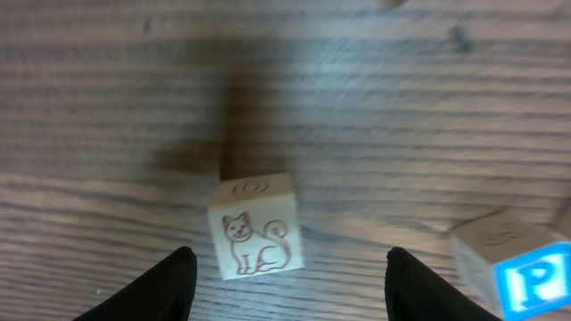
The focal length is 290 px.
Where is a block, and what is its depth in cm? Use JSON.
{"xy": [252, 213], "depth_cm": 9.8}
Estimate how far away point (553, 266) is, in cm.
11.2
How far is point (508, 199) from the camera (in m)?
0.139
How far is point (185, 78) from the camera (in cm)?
11.6
